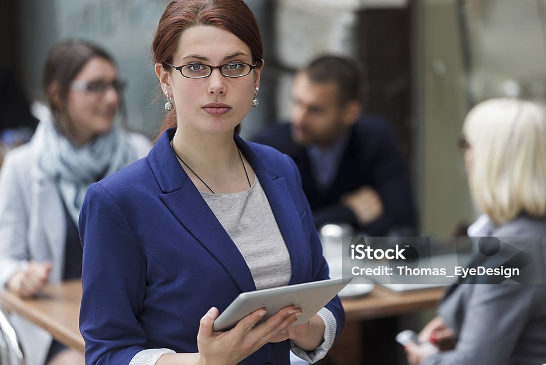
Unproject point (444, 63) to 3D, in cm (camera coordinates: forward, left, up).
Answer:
(960, -104, 72)

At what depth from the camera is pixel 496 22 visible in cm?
864

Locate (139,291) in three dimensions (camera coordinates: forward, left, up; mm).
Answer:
(3100, 263, -214)

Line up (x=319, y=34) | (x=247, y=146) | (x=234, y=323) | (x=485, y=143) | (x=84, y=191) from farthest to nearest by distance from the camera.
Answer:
(x=319, y=34), (x=84, y=191), (x=485, y=143), (x=247, y=146), (x=234, y=323)

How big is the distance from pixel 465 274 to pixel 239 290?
2.08m

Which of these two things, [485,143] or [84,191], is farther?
[84,191]

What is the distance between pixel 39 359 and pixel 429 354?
1.52 m

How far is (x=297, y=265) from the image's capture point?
3.39 m

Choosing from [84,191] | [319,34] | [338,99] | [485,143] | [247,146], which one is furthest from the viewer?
[319,34]

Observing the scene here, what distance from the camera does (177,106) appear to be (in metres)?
3.23

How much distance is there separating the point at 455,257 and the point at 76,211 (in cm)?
162

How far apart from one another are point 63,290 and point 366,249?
143cm

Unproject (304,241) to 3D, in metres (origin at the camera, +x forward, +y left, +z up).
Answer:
(3.48, -0.07, -0.13)

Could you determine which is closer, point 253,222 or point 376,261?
point 253,222

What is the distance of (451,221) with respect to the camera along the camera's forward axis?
9.77 metres

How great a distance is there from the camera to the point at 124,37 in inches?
532

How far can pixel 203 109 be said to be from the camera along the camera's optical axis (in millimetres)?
3158

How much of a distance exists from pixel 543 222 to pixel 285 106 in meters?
5.63

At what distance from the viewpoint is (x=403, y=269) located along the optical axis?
588 centimetres

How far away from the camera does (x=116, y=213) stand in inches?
120

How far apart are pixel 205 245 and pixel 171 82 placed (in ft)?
1.16

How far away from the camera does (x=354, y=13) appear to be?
963cm

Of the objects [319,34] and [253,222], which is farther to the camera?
[319,34]
